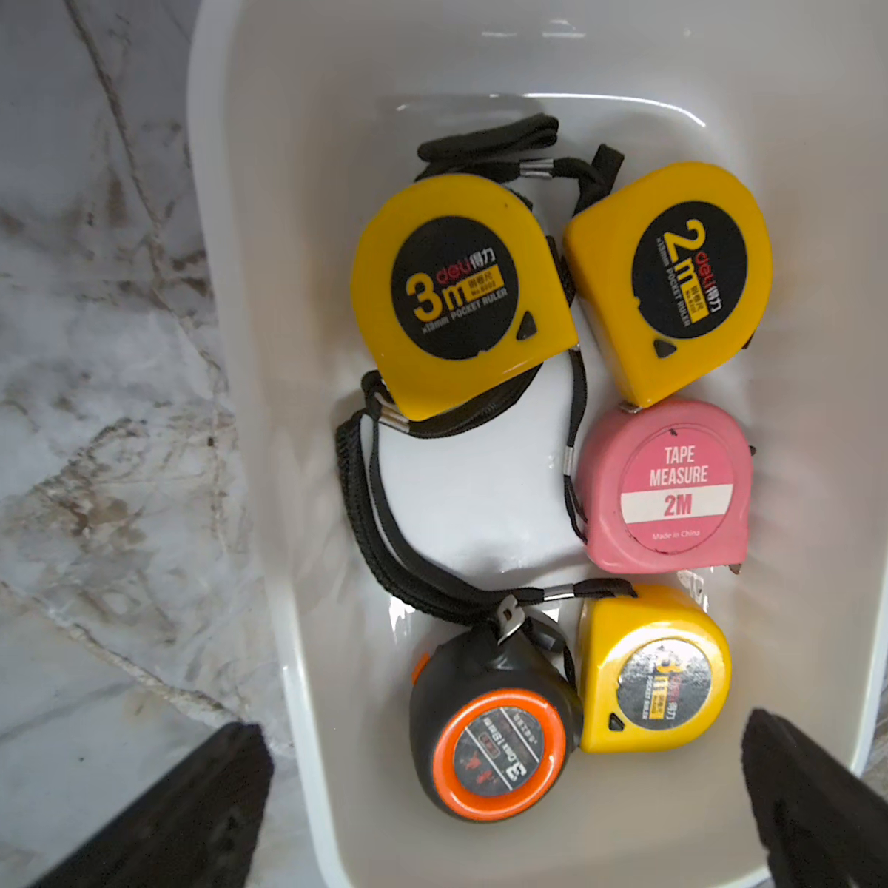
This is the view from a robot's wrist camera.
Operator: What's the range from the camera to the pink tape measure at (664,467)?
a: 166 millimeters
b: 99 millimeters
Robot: a
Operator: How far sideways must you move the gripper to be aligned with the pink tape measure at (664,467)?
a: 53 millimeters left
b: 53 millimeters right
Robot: b
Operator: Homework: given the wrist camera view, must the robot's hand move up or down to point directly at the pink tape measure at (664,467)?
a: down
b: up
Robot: b
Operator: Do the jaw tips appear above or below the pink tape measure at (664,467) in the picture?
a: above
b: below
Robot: b
